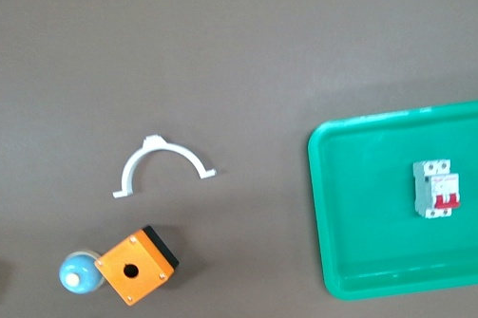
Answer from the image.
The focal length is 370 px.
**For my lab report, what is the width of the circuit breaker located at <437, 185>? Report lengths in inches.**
2.3 inches

